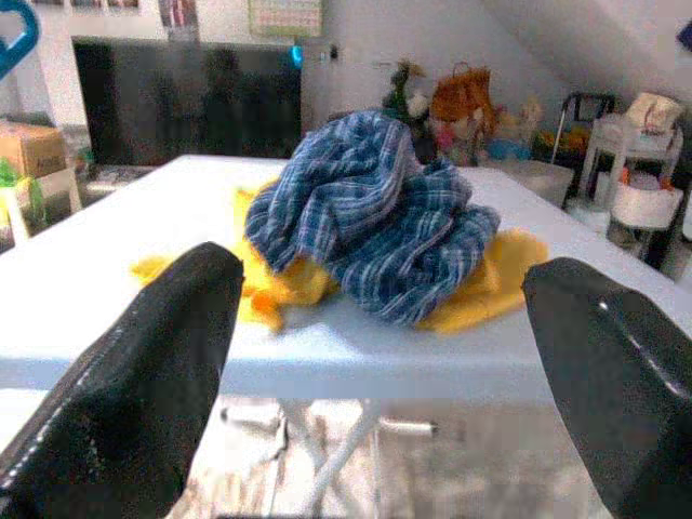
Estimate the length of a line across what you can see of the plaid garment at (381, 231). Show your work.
Real span ~ 16.3 cm
Edge pixels: (292, 158), (454, 292)
Span in the image = sqrt((454 - 292)**2 + (292 - 158)**2) = 210 px
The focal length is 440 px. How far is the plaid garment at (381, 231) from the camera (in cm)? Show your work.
Distance = focal length * real span / span in the image = 440 * 16.3 / 210 = 34.2 cm
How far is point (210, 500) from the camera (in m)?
0.99
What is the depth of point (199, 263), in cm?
8.5
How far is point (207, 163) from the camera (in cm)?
96.2
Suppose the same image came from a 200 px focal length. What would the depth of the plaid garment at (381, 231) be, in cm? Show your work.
Distance = focal length * real span / span in the image = 200 * 16.3 / 210 = 15.5 cm
